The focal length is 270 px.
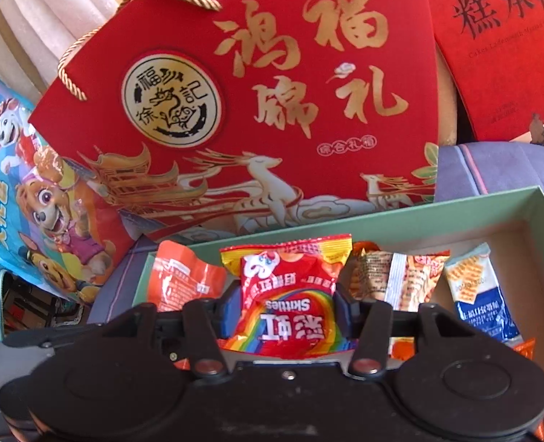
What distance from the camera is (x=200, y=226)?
10.59 inches

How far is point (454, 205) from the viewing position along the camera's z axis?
0.16m

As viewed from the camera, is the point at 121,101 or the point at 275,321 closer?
the point at 275,321

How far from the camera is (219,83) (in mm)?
136

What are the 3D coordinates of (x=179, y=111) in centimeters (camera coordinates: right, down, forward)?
(-5.9, -6.9, 15.4)

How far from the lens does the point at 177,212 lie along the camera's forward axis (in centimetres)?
25.3

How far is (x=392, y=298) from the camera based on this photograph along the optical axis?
153 millimetres

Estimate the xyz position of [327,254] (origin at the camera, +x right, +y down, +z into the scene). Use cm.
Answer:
(3.0, 1.8, 14.1)

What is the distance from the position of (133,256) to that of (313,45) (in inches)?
15.21

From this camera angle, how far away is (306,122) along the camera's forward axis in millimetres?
151

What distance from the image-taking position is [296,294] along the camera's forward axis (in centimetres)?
13.0

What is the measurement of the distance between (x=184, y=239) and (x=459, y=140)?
364 millimetres

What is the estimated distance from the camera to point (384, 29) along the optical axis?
0.315ft

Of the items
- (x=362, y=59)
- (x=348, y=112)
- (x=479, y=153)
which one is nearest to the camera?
(x=362, y=59)

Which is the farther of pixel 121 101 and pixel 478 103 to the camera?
pixel 478 103

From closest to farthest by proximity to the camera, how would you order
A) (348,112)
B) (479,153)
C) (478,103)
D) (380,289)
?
(348,112), (380,289), (478,103), (479,153)

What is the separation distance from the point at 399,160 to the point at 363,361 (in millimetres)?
145

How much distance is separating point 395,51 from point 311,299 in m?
0.13

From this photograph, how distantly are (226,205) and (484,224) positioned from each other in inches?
8.72

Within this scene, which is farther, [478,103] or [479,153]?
[479,153]

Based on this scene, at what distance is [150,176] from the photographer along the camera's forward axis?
21.2 centimetres

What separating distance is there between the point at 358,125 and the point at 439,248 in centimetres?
13.1

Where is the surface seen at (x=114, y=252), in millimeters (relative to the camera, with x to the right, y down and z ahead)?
(-243, 48, 361)
